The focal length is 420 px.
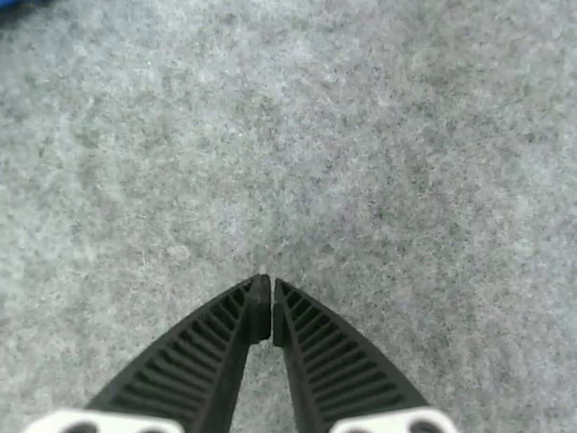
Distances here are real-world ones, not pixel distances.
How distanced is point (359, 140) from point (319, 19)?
0.145 feet

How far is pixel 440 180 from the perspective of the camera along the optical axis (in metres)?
0.139

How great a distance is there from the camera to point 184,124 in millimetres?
142

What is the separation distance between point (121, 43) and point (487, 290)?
0.478 ft

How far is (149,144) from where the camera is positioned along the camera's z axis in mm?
142

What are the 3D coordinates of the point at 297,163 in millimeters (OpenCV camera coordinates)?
(3, -18, 140)

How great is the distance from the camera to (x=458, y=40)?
0.472 ft

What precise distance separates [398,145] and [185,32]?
0.266 feet

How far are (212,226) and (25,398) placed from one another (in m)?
0.079

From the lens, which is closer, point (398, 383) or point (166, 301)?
point (398, 383)

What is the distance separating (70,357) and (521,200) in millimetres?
154

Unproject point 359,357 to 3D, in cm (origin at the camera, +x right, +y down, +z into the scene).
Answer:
(1.6, 3.1, 9.4)

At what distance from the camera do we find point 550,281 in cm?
13.6

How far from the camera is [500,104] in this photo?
0.142 m

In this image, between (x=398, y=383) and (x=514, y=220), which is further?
(x=514, y=220)

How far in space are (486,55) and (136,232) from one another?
13.1cm

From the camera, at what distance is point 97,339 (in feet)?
0.445

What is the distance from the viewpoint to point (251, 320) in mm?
113

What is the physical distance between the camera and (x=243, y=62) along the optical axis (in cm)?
14.4

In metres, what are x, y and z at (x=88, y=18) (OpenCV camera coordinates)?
(-0.068, -0.067, 0.146)
